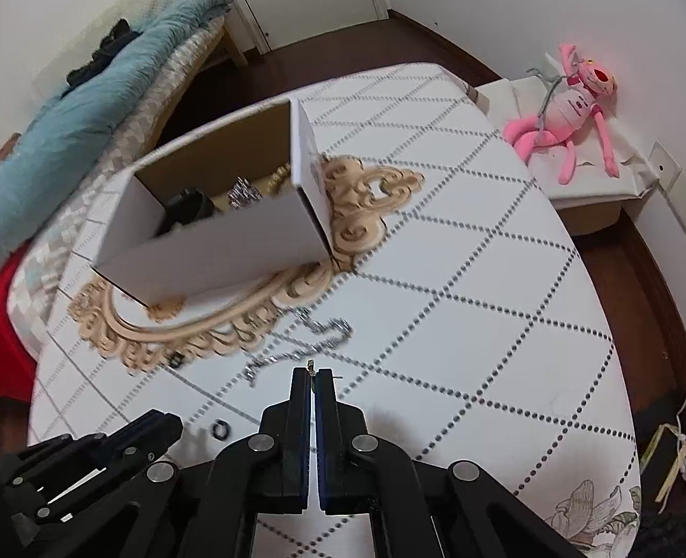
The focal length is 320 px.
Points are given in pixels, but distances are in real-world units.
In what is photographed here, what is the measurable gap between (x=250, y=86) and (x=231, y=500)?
187.9 centimetres

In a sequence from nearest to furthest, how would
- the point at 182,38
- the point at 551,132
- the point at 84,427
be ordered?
the point at 84,427 → the point at 551,132 → the point at 182,38

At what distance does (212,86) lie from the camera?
168.4 centimetres

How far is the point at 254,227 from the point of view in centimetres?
19.0

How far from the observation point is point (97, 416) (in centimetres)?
20.5

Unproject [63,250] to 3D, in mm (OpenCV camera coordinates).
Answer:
(-446, -53, 379)

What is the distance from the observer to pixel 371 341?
19.0 cm

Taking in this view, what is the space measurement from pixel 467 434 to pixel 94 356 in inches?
12.63

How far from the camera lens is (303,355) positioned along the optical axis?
7.71 inches

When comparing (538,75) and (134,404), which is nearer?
(134,404)

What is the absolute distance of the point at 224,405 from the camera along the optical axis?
0.190m

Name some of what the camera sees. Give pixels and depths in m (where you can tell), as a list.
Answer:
- teal blanket (67,122): 0.402 m
- silver chain (316,347)
- pink plush toy (567,111)
- white cardboard box (220,248): 0.201 m

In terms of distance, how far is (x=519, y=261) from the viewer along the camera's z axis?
0.631 ft

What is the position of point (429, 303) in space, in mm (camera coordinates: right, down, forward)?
(53, 15, 194)

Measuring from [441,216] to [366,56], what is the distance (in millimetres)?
1579

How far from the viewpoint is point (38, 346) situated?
30.9 cm

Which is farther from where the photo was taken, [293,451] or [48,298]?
[48,298]
